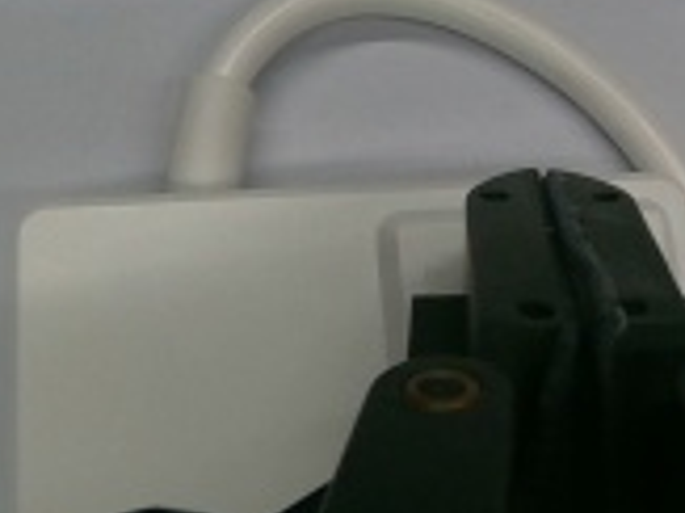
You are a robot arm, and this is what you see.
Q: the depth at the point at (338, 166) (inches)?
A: That's 5.5 in.
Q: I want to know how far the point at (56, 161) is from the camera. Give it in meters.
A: It's about 0.138 m away.
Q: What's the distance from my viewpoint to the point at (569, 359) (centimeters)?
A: The camera is 7.9 cm from the point at (569, 359).
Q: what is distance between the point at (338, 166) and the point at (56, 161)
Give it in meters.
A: approx 0.040 m
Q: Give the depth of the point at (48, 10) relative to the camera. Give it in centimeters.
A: Around 14.3 cm.
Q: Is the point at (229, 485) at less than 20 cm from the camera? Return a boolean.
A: True
